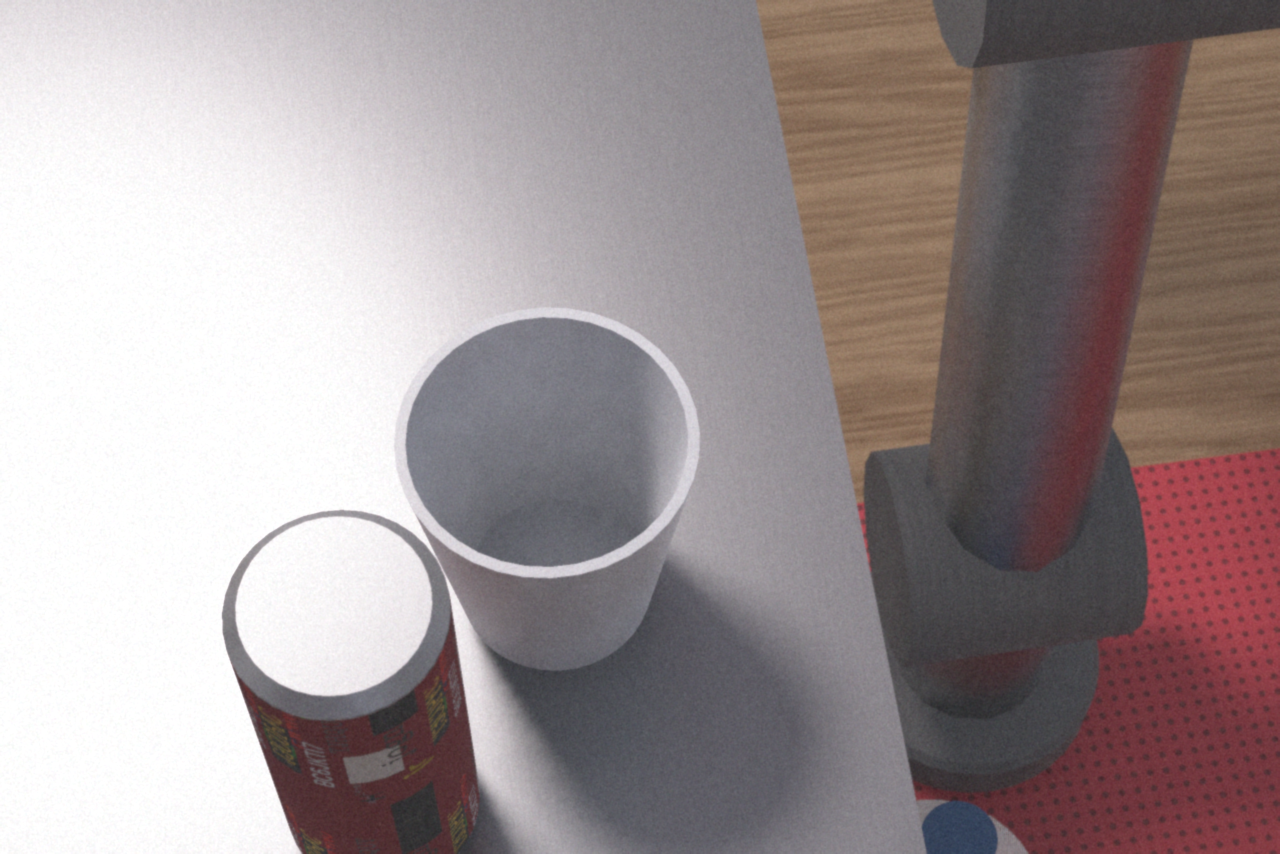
Input: distance from camera to the can at pixel [354, 685] in centimetres? Roughly is fine.
Output: I'd say 57 centimeters.
Input: Guess how far the surface at [303, 374] is from the lens. In centimetres, please. Roughly is fine.
Output: Roughly 76 centimeters.
Input: For the cup at pixel [549, 478] and the surface at [397, 563], how much farther from the camera is the first in centimetres? Roughly is fine.
Output: It's 14 centimeters deeper.
Input: Please estimate how far the can at pixel [354, 685] lies from the cup at pixel [549, 478]. In centimetres, please. Roughly is fine.
Output: approx 17 centimeters
Input: Distance of the surface at [371, 102] from the lens in centimetres? Roughly is fine.
Output: Its depth is about 81 centimeters.
Input: Farther one, the surface at [19, 785] or the surface at [265, 18]?
Output: Probably the surface at [265, 18].
